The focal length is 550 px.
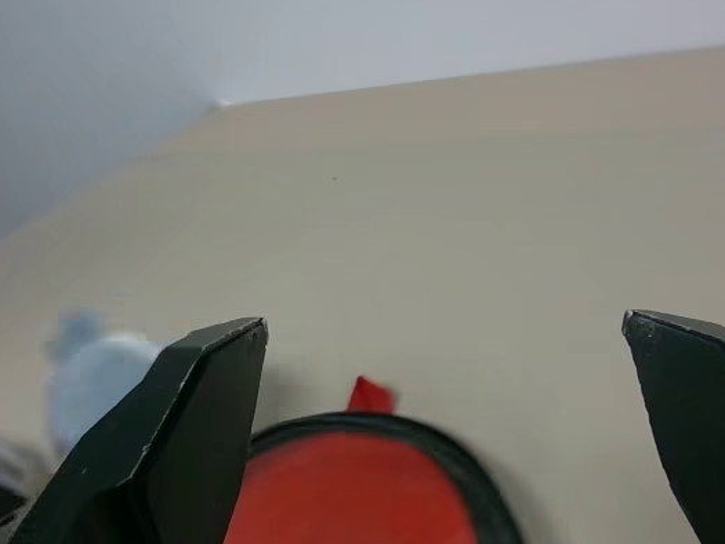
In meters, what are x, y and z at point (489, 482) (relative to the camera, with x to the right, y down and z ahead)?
(0.046, 0.076, 0.194)

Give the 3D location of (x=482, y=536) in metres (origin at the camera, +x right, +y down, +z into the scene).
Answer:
(0.039, 0.085, 0.172)

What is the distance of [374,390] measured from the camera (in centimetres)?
26.6

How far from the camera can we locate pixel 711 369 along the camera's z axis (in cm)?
7.4

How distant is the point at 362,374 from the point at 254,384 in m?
0.188

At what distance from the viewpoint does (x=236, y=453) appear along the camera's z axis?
0.281 ft

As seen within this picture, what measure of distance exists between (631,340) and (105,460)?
8.8cm

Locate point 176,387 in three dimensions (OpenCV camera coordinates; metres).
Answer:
(-0.024, 0.015, 0.070)

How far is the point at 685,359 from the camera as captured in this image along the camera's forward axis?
8.1 centimetres

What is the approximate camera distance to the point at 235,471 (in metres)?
0.085

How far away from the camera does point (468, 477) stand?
0.640ft

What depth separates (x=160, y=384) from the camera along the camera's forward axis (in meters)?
0.071

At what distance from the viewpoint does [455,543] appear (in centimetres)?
17.7

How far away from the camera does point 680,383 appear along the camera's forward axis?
83 millimetres
